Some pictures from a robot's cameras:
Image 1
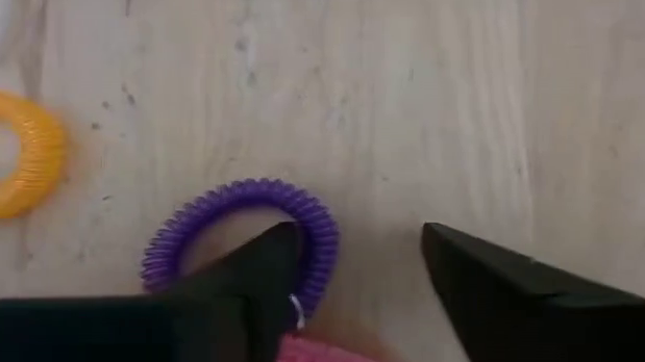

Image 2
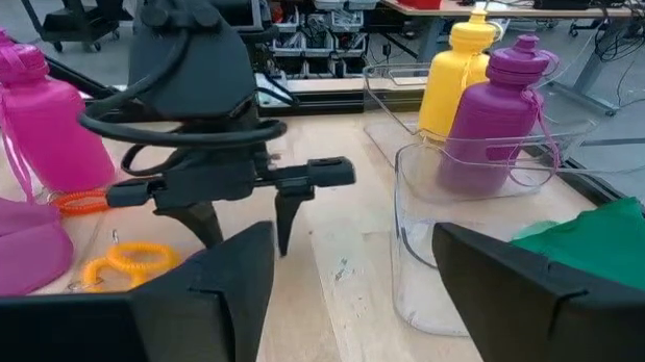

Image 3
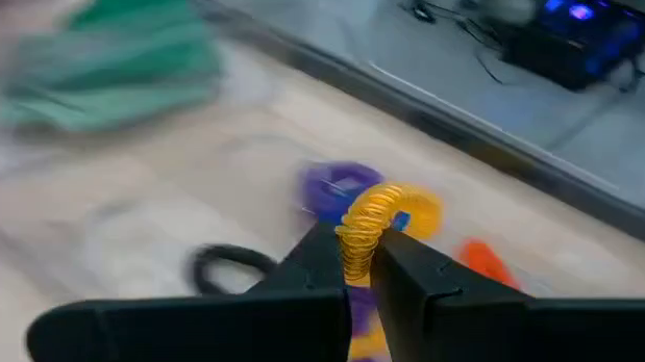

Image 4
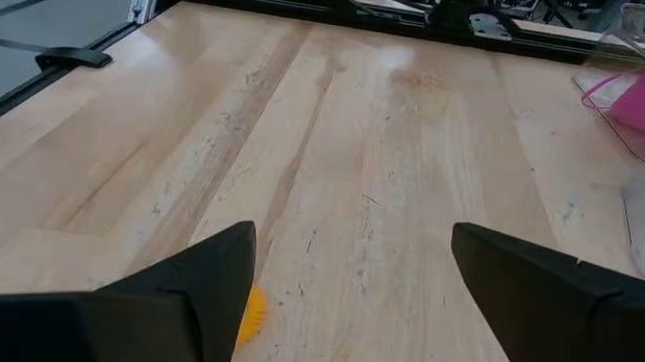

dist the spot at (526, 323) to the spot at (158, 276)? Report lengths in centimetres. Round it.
8 cm
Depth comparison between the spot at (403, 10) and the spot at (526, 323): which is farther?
the spot at (403, 10)
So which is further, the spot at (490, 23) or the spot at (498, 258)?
the spot at (490, 23)
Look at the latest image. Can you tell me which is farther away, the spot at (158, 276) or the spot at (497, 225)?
the spot at (497, 225)
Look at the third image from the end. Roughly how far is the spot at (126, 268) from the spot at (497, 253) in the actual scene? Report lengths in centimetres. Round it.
30 cm
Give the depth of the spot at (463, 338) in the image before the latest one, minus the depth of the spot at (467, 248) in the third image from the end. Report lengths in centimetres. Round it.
-4 cm
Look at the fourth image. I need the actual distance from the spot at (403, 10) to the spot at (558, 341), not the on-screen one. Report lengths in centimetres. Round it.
63 cm
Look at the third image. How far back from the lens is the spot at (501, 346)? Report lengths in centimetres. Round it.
4 cm
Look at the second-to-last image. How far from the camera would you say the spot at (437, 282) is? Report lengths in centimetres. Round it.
6 cm
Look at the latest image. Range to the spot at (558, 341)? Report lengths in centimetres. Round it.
7 cm
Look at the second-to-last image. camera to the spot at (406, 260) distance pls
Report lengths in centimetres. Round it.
7 cm
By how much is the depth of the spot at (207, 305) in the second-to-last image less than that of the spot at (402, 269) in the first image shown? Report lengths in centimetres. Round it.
8 cm
